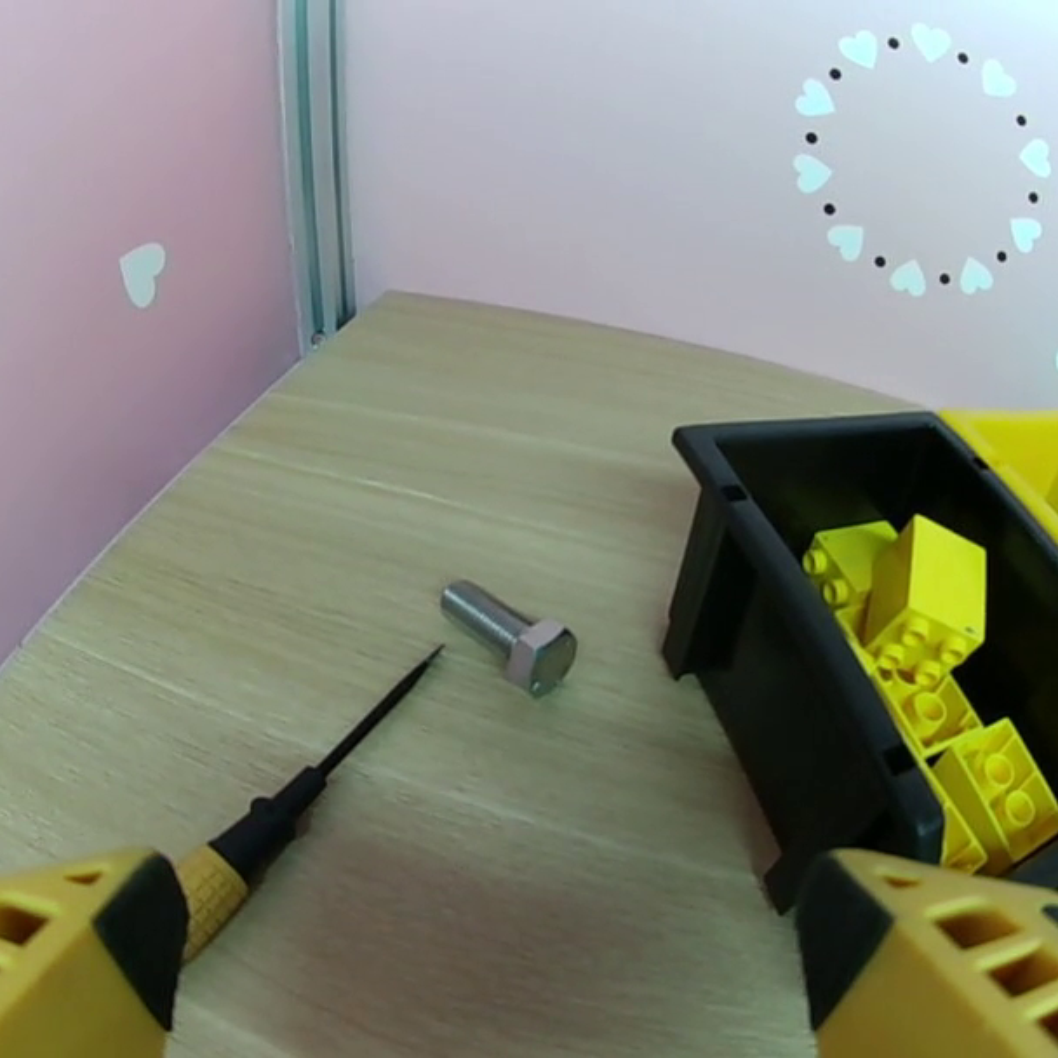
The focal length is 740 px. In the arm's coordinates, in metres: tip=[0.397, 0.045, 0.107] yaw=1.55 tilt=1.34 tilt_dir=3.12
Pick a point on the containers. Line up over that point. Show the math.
Containers: at (728, 611)
Spot straight below the gripper: (485, 1029)
Error right in the image ≈ 0.072 m
Error up in the image ≈ 0.110 m
Image right, in the arm's axes = (cos(yaw), sin(yaw)) = (cos(1.55), sin(1.55)) = (0.021, 1.000)
Image up, in the arm's axes = (-sin(yaw), cos(yaw)) = (-1.000, 0.021)
Move = error right × image right + error up × image up = 0.072 × (0.021, 1.000) + 0.110 × (-1.000, 0.021) = (-0.108, 0.074) m
New position = tip + move = (0.397, 0.045) + (-0.108, 0.074) = (0.289, 0.119) m
Length of the move = √((-0.108)² + 0.074²) = 0.131 m
Lined up before the move (within 0.02 m)? 0.131 ≥ 0.02, so no
